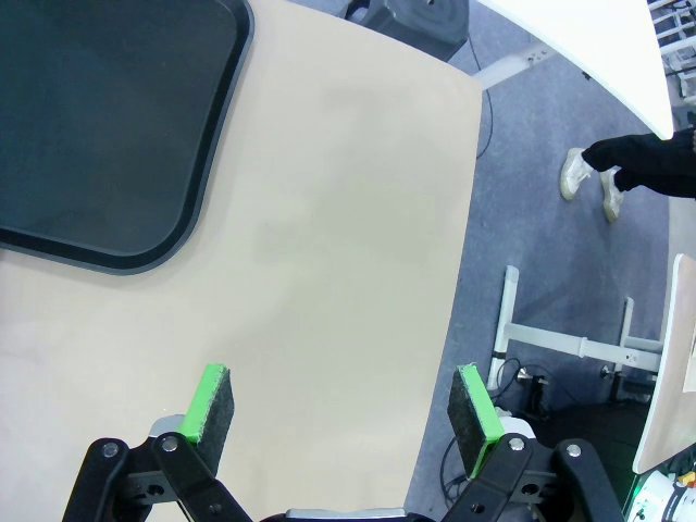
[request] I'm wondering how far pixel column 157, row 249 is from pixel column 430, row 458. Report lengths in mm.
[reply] roughly 1348 millimetres
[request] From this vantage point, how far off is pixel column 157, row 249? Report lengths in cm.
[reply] About 27.5 centimetres.
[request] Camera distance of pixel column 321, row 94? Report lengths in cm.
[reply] 32.2 centimetres or so.
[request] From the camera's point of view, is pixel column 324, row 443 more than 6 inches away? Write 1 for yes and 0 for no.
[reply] 1
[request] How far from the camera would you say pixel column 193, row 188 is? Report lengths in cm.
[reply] 28.3 centimetres or so.
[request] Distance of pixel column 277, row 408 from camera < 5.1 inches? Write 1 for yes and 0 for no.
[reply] 0
